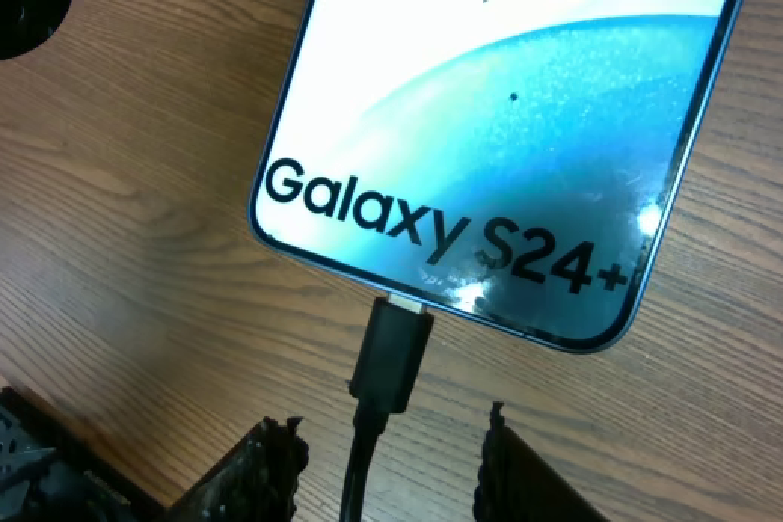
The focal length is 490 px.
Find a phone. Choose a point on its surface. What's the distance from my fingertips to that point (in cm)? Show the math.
Where the fingertips would meet: pixel (392, 449), depth ≈ 9.5 cm
Phone: pixel (486, 122), depth ≈ 8.5 cm
Ahead = object depth - fingertip depth = 8.5 - 9.5 = -1.0 cm
Right of the fingertips ≈ 1.6 cm
Down from the fingertips ≈ -6.0 cm
Total distance = √(ahead² + right² + down²) = √((-1.0)² + 1.6² + (-6.0)²) = 6.3 cm
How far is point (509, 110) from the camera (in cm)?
8.4
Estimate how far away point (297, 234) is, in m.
0.095
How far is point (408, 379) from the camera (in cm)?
9.6
